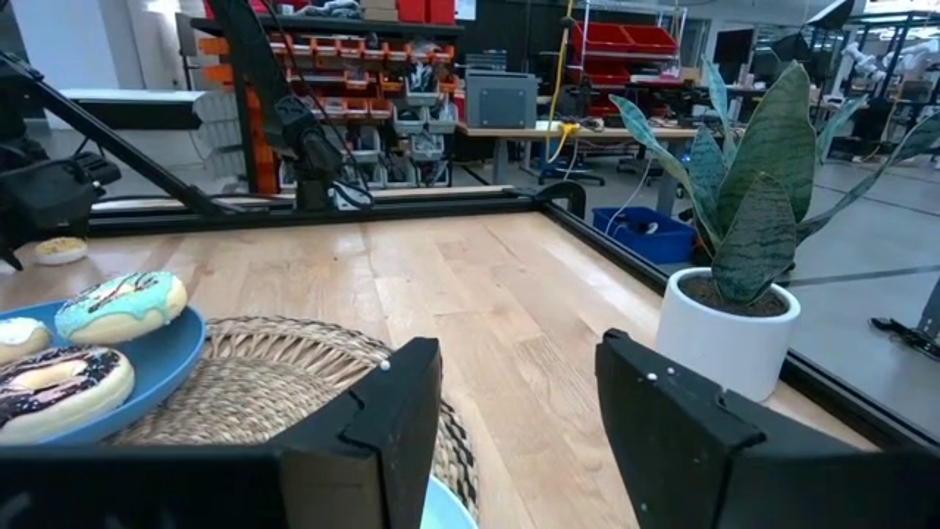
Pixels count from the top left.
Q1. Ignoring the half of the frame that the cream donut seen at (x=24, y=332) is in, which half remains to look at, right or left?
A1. right

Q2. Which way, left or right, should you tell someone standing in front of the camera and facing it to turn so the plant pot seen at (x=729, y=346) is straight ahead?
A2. left

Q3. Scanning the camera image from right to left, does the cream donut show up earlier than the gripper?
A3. no

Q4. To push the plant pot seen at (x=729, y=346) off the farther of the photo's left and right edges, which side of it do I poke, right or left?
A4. right

